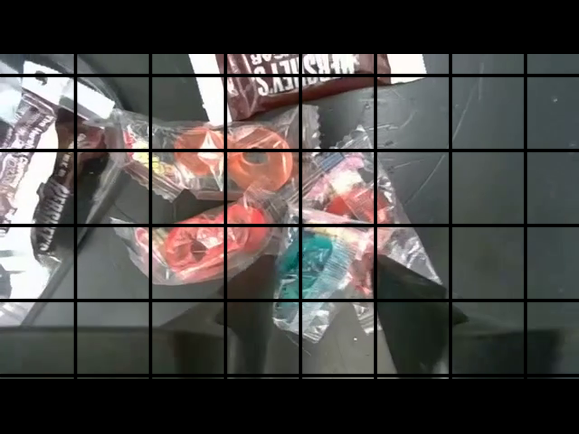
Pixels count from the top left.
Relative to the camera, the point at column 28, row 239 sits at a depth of 11.0 centimeters.
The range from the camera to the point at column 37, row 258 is 11.7 centimeters.
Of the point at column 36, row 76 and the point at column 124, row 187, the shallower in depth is the point at column 36, row 76.
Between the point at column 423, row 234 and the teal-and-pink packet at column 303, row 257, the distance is 5.5 centimeters.
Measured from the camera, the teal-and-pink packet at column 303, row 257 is 10.3 centimeters away.
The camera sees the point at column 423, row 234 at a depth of 12.3 centimeters.
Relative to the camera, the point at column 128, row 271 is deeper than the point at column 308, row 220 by 3.3 centimeters.
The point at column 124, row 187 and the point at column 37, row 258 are 4.3 centimeters apart.
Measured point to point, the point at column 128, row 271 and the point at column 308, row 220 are 9.2 centimeters apart.
